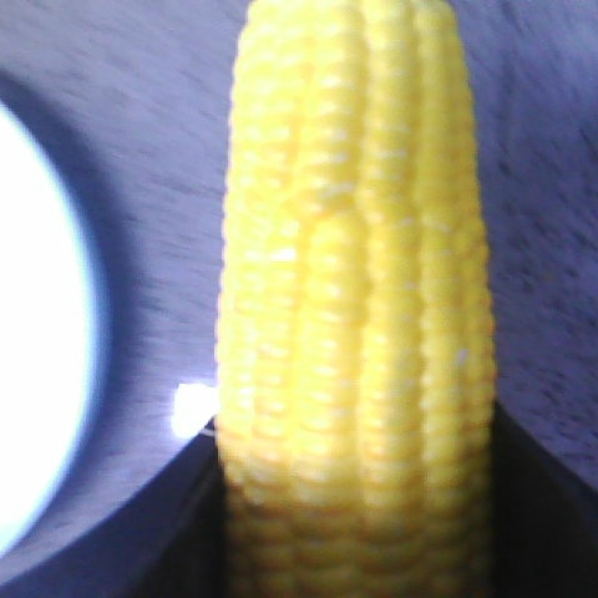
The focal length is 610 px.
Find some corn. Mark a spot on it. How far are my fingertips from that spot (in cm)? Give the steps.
Where the fingertips would meet: at (361, 453), depth ~ 11.7 cm
Corn: at (354, 351), depth ~ 8.2 cm
Ahead = object depth - fingertip depth = 8.2 - 11.7 = -3.5 cm
Right of the fingertips ~ -0.2 cm
Down from the fingertips ~ -2.3 cm
Distance = sqrt(ahead**2 + right**2 + down**2) = sqrt((-3.5)**2 + (-0.2)**2 + (-2.3)**2) = 4.2 cm
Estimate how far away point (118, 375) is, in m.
0.20
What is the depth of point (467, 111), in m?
0.10
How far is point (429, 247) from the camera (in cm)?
8.7
